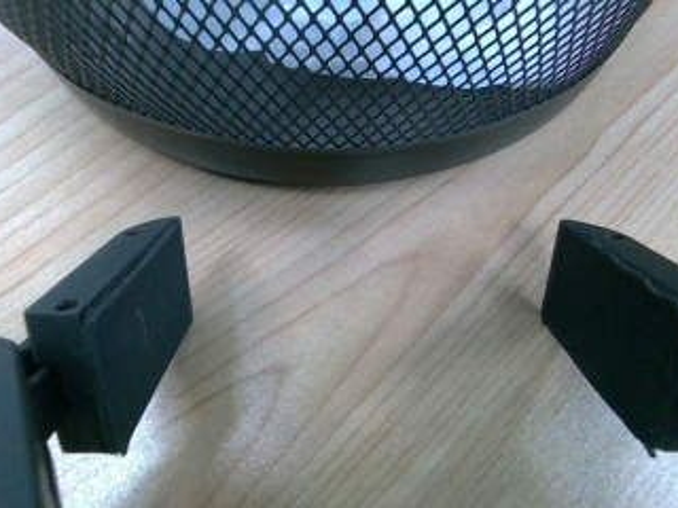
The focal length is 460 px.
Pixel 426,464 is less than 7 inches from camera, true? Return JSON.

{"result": true}

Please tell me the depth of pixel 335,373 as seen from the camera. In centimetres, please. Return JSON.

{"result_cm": 9.6}

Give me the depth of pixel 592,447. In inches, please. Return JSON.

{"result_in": 3.6}

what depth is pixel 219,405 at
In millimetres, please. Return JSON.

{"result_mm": 93}

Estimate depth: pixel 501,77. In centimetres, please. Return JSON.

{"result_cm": 8.6}

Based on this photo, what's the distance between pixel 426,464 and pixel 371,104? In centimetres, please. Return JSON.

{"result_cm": 6.9}

